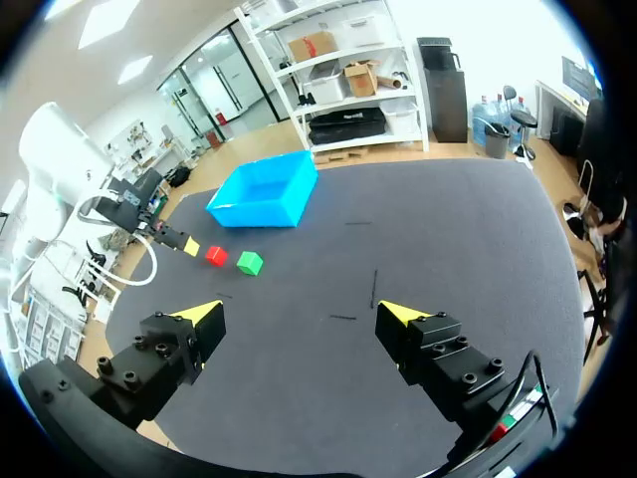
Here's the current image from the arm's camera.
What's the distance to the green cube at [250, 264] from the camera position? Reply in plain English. As far as I can tell, the green cube at [250, 264] is 34.9 cm from the camera.
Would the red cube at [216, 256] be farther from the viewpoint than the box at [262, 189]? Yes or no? no
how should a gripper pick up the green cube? close the fingers gently on two opposite sides and lift it straight up.
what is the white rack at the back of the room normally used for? it's normally used for storing boxes, bins and other stuff on its shelves.
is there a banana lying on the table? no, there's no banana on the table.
